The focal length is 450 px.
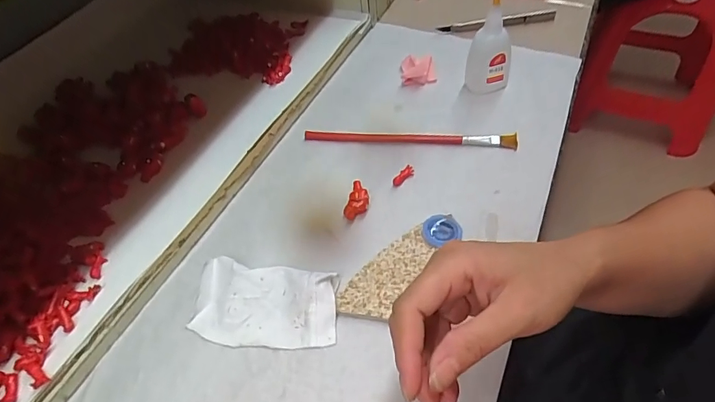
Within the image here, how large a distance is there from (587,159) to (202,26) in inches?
44.18

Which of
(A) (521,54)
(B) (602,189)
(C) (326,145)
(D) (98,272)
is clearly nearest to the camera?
(D) (98,272)

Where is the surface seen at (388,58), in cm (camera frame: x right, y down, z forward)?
(3.8, -17.3, 54.3)

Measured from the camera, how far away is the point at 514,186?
371 mm

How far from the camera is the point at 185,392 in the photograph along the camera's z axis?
0.291m

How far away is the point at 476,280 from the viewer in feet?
0.716

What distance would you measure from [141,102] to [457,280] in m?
0.381

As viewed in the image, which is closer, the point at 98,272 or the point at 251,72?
the point at 98,272

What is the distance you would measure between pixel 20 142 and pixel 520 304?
468 millimetres

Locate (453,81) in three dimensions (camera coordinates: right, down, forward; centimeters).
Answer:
(10.0, -12.6, 46.8)

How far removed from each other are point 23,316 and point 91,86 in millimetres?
274

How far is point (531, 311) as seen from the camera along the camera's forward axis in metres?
0.213

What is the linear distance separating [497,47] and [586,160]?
1.005 m

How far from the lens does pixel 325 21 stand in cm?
54.3

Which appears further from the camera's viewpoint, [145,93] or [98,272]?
[145,93]

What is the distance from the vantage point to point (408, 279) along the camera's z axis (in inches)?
12.74

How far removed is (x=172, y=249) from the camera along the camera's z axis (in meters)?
0.348

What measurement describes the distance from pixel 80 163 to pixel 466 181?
343 mm

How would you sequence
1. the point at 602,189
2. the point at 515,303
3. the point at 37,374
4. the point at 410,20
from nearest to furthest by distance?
the point at 515,303, the point at 37,374, the point at 410,20, the point at 602,189

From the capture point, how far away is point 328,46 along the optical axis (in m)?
0.527

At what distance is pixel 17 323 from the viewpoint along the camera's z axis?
0.986 ft

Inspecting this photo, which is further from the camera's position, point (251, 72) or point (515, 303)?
point (251, 72)

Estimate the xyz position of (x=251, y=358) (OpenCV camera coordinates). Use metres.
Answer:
(-0.072, 0.107, 0.302)
